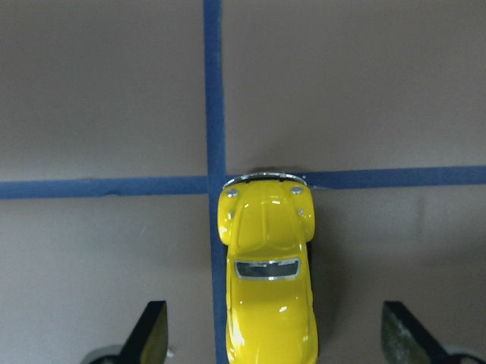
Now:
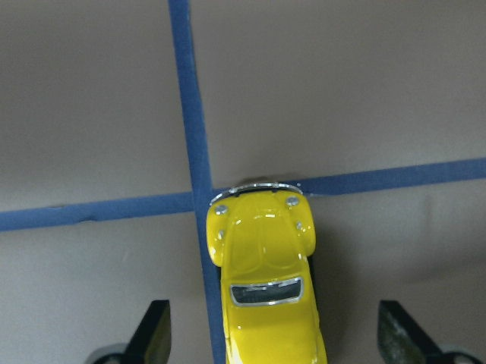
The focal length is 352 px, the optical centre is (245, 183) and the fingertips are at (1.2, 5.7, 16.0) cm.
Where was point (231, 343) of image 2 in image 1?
[232, 315]
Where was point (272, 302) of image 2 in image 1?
[271, 277]
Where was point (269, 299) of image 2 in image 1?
[269, 275]
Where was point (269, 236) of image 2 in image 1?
[273, 220]
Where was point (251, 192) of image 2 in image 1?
[260, 180]
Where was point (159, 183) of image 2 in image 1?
[179, 166]
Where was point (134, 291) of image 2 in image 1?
[148, 262]
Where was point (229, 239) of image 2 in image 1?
[237, 220]
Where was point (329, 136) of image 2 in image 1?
[335, 136]
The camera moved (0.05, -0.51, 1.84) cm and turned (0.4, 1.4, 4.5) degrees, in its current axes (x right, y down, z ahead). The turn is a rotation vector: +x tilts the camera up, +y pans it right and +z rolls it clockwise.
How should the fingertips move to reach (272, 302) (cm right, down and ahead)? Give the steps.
Same point in image 1: (271, 277)
Lens distortion: small
Without the rotation = (271, 277) rotated by (-0.4, -1.4, -4.5) degrees = (270, 277)
Parallax in y = 277 - 302 = -25 px
Pixels from centre = 277 - 183 = 94 px
Depth = (focal length · move down - pixels from centre · move ahead) / parallax = (352 · (-0.51) - 94 · 1.84) / (-25) = (-179.52 - 172.96) / (-25) = -352.48 / (-25) = 14.1 cm
Right of the camera = (x - centre x) · depth / focal length = (272 - 245) · 14.1 / 352 = 1.1 cm
Down from the camera = (y - centre y) · depth / focal length = (302 - 183) · 14.1 / 352 = 4.8 cm
From the fingertips = (right, down, depth) - fingertips = (1.1, 4.8, 14.1) - (1.2, 5.7, 16.0) = (-0.1, -0.9, -1.9) cm
Between the fingers? maybe
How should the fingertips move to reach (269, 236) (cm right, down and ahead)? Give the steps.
Same point in image 1: (273, 220)
Lens distortion: small
Without the rotation = (273, 220) rotated by (-0.4, -1.4, -4.5) degrees = (267, 220)
Parallax in y = 220 - 236 = -16 px
Pixels from centre = 220 - 183 = 37 px
Depth = (focal length · move down - pixels from centre · move ahead) / parallax = (352 · (-0.51) - 37 · 1.84) / (-16) = (-179.52 - 68.08) / (-16) = -247.6 / (-16) = 15.5 cm
Right of the camera = (x - centre x) · depth / focal length = (269 - 245) · 15.5 / 352 = 1.1 cm
Down from the camera = (y - centre y) · depth / focal length = (236 - 183) · 15.5 / 352 = 2.3 cm
From the fingertips = (right, down, depth) - fingertips = (1.1, 2.3, 15.5) - (1.2, 5.7, 16.0) = (-0.1, -3.4, -0.5) cm
Between the fingers? no
